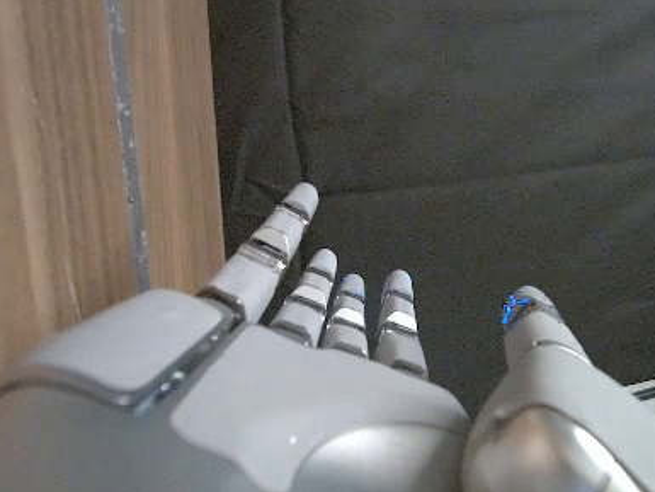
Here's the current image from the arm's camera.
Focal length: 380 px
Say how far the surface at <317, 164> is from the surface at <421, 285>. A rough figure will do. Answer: approximately 21 cm
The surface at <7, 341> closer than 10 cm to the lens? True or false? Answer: true
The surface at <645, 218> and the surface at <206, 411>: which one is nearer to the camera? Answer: the surface at <206, 411>
